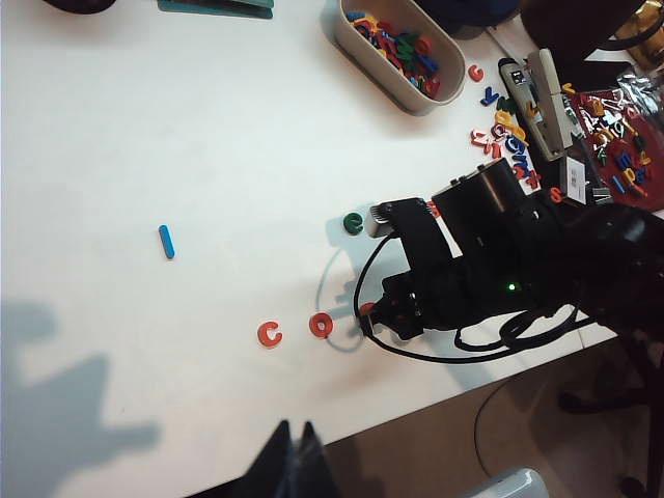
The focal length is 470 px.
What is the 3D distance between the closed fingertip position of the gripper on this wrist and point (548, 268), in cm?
24.5

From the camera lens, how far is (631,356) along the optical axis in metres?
1.728

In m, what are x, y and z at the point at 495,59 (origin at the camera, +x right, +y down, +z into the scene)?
(0.234, -0.289, 0.717)

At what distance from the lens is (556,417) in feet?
5.453

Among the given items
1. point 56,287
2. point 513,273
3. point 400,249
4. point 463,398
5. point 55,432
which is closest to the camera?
point 513,273

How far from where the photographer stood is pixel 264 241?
19.01 inches

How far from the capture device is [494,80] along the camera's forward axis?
705 mm

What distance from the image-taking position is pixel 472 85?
68.1cm

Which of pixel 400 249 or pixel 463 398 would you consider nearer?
pixel 400 249

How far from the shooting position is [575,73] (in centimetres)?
78.6

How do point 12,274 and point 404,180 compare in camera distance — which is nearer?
point 12,274

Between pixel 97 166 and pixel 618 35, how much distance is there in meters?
0.843

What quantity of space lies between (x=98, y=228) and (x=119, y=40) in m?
0.197

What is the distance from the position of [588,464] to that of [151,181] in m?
1.805

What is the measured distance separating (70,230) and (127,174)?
0.072 metres

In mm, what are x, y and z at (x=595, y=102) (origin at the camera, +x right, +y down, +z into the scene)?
(420, -245, 783)

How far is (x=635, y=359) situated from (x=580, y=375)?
0.632 ft

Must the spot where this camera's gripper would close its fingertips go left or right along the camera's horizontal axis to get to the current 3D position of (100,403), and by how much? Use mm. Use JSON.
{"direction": "left", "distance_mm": 187}

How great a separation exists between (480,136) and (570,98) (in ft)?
0.707

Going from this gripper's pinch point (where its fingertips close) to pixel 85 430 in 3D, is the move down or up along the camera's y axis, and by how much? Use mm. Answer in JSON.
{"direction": "down", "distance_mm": 105}

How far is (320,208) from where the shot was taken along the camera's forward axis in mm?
521

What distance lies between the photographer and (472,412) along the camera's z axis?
4.999 ft

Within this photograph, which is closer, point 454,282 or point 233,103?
point 454,282

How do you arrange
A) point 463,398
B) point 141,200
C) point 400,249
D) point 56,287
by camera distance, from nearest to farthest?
point 56,287 < point 141,200 < point 400,249 < point 463,398

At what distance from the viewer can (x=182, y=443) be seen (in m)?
0.404

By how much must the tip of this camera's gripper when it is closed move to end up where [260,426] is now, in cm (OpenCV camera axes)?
(-6.4, 12.5, 34.0)

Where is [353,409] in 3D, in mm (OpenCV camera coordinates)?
(13, 161, 478)
